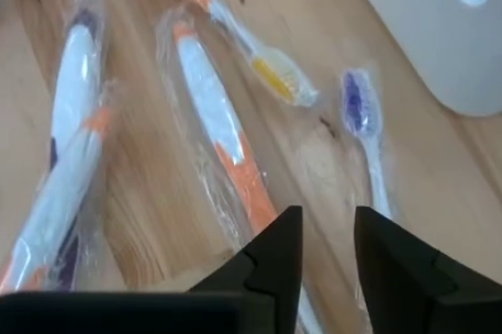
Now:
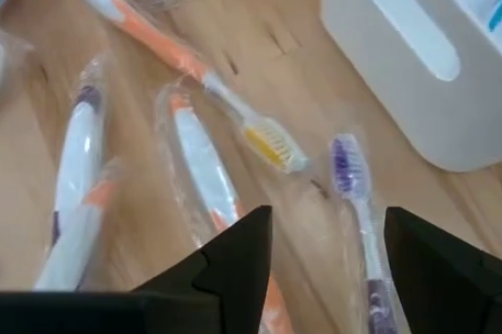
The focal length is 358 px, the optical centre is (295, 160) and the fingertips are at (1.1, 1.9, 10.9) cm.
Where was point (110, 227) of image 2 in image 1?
[109, 157]
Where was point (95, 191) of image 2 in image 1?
[93, 117]
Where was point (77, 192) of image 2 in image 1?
[74, 117]
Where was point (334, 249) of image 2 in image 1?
[341, 191]
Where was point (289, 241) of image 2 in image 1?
[295, 182]
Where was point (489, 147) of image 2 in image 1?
out of view
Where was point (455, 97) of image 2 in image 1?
[481, 25]
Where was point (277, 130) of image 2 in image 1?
[285, 62]
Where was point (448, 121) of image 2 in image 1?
[470, 54]
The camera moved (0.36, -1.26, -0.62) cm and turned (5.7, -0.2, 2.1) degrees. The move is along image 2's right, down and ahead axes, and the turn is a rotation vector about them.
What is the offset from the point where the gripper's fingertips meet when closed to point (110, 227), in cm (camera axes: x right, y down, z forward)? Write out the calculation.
Same point in image 1: (109, 157)
Lens distortion: small
Without the rotation = (109, 157) rotated by (-5.7, 0.2, -2.1) degrees = (110, 200)
Disparity in y = 200 - 227 = -27 px
Pixels from centre = 200 - 160 = 40 px
Depth = (focal length × move down - pixels from centre × move ahead) / disparity = (358 × (-1.26) - 40 × (-0.62)) / (-27) = (-451.08 - (-24.8)) / (-27) = -426.28 / (-27) = 15.8 cm
Right of the camera = (x - centre x) × depth / focal length = (110 - 295) × 15.8 / 358 = -8.2 cm
Down from the camera = (y - centre y) × depth / focal length = (227 - 160) × 15.8 / 358 = 3.0 cm
From the fingertips = (right, down, depth) - fingertips = (-8.2, 3.0, 15.8) - (1.1, 1.9, 10.9) = (-9.3, 1.1, 4.9) cm
Is that point where the fingertips would close? no
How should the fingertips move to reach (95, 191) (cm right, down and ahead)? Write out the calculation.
Same point in image 1: (93, 117)
Lens distortion: small
Without the rotation = (93, 117) rotated by (-5.7, 0.2, -2.1) degrees = (95, 160)
Disparity in y = 160 - 191 = -31 px
Pixels from centre = 160 - 160 = 0 px
Depth = (focal length × move down - pixels from centre × move ahead) / disparity = (358 × (-1.26) - 0 × (-0.62)) / (-31) = (-451.08 - 0) / (-31) = -451.08 / (-31) = 14.6 cm
Right of the camera = (x - centre x) × depth / focal length = (95 - 295) × 14.6 / 358 = -8.2 cm
Down from the camera = (y - centre y) × depth / focal length = (191 - 160) × 14.6 / 358 = 1.3 cm
From the fingertips = (right, down, depth) - fingertips = (-8.2, 1.3, 14.6) - (1.1, 1.9, 10.9) = (-9.3, -0.6, 3.7) cm
Is that point where the fingertips would close? no
